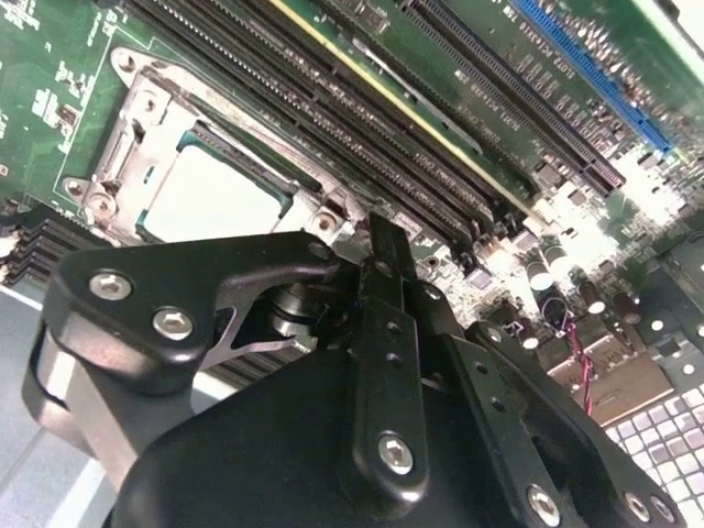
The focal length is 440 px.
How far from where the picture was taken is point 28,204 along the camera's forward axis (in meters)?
0.174

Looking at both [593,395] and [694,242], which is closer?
[694,242]

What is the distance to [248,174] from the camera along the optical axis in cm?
15.3

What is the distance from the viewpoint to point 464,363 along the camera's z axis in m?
0.089

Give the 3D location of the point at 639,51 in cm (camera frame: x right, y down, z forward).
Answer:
(5.2, -3.8, 7.7)

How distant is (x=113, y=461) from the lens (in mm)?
65

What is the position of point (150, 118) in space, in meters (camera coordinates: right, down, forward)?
(-0.067, -0.048, 0.144)

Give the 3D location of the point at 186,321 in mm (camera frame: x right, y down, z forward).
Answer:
(-27, 10, 72)

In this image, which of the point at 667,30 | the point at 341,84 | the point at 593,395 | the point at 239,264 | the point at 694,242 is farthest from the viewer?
the point at 593,395

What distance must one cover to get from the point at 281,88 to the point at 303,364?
95 mm

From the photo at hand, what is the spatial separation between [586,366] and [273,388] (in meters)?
0.142

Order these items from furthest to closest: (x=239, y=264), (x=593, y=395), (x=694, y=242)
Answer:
1. (x=593, y=395)
2. (x=694, y=242)
3. (x=239, y=264)

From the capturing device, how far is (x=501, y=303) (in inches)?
7.31

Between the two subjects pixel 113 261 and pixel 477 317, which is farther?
pixel 477 317

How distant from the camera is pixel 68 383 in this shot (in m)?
0.071

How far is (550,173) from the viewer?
15.0 cm

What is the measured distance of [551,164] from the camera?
149mm

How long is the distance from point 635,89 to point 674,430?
0.121m

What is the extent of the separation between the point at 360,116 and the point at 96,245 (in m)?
0.123

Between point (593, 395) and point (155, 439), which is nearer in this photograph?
point (155, 439)

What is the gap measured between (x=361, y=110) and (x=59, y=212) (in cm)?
13.0

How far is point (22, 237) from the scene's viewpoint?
17.0 centimetres

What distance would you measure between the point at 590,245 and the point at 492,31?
3.51 inches
